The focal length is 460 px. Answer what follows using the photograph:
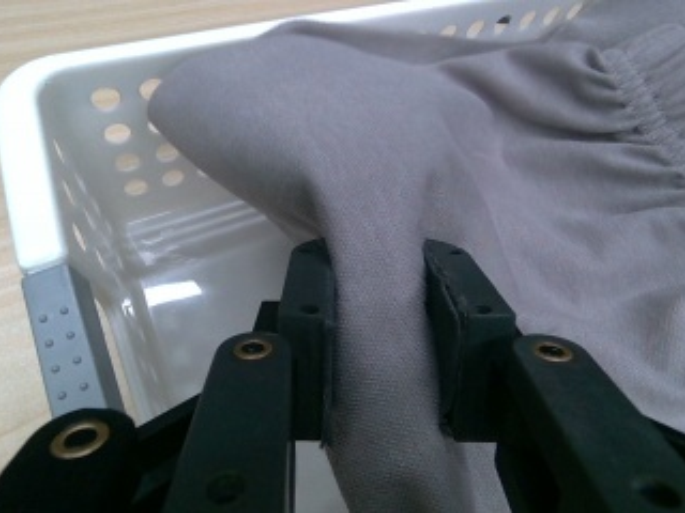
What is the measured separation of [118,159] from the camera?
167 mm

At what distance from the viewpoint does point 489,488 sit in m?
0.087

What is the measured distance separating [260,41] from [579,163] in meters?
0.114

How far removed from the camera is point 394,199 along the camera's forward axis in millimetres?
101

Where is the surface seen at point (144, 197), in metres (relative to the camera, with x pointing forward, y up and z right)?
(0.188, 0.024, -0.081)

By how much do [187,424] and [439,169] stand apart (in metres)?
0.086

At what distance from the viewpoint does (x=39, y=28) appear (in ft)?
0.790

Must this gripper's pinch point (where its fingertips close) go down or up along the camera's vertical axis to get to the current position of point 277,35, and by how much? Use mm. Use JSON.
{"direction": "up", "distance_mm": 72}

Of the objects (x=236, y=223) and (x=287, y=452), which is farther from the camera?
(x=236, y=223)

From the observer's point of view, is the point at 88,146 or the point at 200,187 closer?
the point at 88,146

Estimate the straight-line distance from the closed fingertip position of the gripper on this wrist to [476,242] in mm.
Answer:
31

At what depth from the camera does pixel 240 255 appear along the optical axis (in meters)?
0.204

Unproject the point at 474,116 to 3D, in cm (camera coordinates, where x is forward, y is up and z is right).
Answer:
(16.6, 5.0, 4.7)

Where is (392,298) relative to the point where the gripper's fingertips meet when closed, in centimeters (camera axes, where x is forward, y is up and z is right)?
(-2.2, -0.2, 0.1)

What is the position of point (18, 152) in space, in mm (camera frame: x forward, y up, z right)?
(117, 27, -84)

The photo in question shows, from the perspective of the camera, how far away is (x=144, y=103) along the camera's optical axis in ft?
0.502

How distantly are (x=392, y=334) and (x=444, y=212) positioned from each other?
4.2cm

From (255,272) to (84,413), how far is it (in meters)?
0.141

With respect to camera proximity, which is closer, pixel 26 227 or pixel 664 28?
pixel 26 227

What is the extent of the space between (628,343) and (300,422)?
105 millimetres

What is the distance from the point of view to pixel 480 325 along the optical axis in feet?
0.244

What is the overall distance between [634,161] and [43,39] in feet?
0.916

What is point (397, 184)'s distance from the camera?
10.5 cm

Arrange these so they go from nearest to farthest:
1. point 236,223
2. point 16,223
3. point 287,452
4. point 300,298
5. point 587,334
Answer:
point 287,452 → point 300,298 → point 16,223 → point 587,334 → point 236,223

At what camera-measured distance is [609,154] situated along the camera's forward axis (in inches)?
6.16

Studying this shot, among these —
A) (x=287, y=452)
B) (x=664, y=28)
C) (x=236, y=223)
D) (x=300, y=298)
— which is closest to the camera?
(x=287, y=452)

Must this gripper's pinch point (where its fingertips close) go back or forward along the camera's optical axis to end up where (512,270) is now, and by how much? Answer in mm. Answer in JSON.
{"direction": "forward", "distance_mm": 29}
